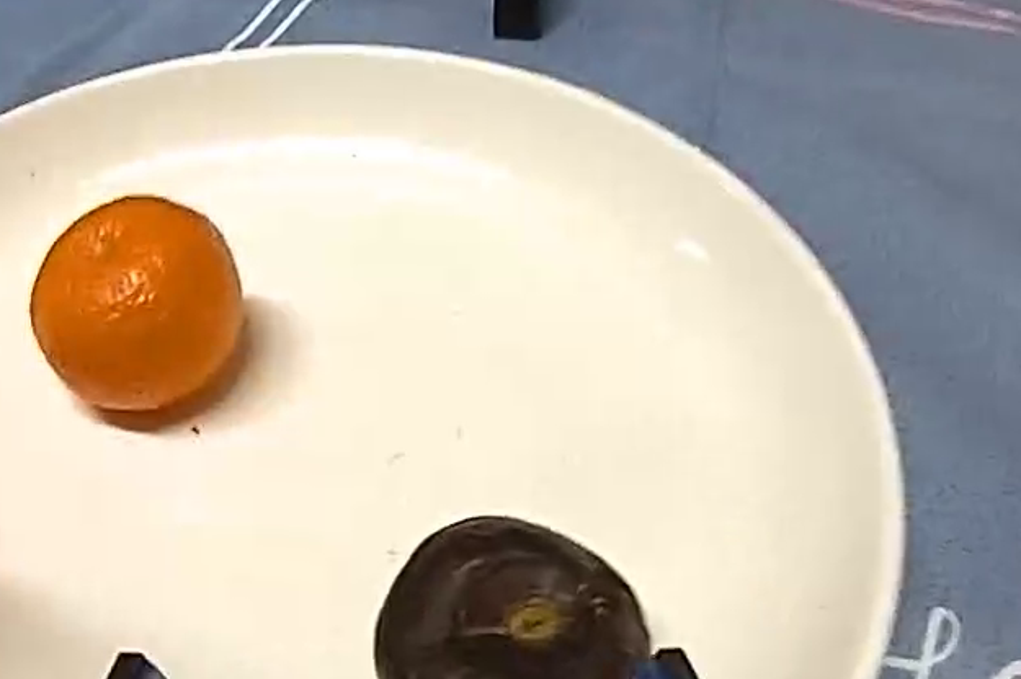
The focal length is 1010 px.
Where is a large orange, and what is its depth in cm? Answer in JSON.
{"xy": [134, 301], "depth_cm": 19.2}
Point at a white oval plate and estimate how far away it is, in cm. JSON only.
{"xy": [515, 301], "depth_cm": 22.8}
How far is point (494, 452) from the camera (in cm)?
20.3
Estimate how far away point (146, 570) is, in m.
0.190
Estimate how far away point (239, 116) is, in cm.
26.0
